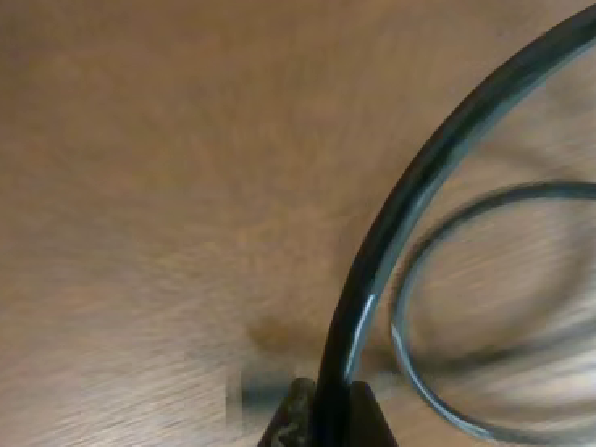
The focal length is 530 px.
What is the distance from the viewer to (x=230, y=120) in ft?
0.605

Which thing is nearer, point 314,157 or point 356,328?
point 356,328

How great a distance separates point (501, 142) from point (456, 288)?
0.059 m

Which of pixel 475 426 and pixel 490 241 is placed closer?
pixel 490 241

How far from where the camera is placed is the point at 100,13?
0.175 metres

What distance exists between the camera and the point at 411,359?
0.211 metres

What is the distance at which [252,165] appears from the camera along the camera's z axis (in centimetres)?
18.9

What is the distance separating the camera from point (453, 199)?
19.2 cm

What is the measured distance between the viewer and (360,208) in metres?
0.193

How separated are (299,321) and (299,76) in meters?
0.093

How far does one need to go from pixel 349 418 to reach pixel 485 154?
0.137 metres

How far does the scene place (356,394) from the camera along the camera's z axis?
0.085 m

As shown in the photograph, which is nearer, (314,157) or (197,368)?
(314,157)

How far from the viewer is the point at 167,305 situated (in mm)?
205

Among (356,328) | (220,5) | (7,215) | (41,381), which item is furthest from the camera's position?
(41,381)

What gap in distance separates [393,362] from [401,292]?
0.105 ft

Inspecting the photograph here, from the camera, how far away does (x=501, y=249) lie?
197mm

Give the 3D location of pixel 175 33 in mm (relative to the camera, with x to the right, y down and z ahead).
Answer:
(-40, -63, 176)

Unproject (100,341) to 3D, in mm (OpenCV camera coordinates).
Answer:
(-76, 46, 210)

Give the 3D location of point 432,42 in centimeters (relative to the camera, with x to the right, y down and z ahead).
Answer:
(4.6, -6.2, 17.6)

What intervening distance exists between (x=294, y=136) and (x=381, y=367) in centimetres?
10.0

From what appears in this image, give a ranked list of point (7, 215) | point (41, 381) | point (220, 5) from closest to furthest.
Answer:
point (220, 5) < point (7, 215) < point (41, 381)

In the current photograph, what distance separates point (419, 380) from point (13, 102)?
0.594ft
